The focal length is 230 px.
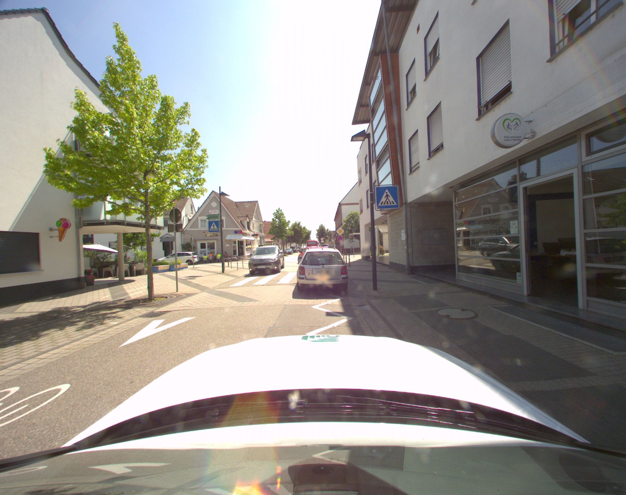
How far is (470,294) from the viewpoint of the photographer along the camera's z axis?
20.2 ft

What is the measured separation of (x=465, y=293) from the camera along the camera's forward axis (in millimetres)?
6323

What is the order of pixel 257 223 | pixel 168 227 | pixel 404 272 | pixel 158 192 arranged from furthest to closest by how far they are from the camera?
pixel 257 223 > pixel 404 272 > pixel 168 227 > pixel 158 192

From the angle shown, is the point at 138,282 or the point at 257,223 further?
the point at 257,223

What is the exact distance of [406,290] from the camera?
733cm

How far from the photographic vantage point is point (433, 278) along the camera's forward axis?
8.60 metres

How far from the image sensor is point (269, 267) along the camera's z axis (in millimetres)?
13555

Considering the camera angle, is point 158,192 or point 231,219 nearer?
point 158,192

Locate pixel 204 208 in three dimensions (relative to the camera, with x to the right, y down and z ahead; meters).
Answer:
(-14.83, -4.82, 30.71)

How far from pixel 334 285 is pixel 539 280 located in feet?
19.3

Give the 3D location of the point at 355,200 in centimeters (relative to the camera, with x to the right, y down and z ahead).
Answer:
(725, -853, 4474)

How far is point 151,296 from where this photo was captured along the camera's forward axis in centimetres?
772

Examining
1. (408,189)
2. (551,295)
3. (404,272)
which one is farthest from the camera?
(404,272)

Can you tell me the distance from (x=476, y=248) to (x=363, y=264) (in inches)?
407

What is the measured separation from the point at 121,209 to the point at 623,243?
468 inches

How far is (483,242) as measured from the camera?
7.70 meters

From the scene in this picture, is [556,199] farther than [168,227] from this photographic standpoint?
Yes

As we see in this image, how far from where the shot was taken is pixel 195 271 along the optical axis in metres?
16.8

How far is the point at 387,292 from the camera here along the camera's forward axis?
7092mm

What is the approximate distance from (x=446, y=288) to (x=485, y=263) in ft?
4.50

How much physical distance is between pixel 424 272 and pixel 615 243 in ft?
21.1

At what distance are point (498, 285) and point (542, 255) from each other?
2495 mm

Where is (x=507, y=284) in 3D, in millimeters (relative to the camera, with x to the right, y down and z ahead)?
(4564, 912, 5620)
